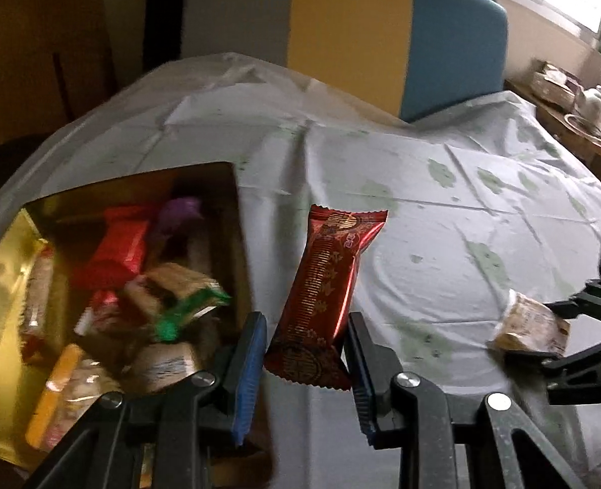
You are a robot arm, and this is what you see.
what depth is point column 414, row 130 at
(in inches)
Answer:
34.4 inches
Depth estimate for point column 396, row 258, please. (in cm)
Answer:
29.4 centimetres
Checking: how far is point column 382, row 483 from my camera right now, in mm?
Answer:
152 millimetres
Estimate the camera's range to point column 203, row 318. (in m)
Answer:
0.203 metres
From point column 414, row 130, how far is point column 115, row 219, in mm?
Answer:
867 millimetres
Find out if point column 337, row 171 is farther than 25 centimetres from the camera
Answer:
yes
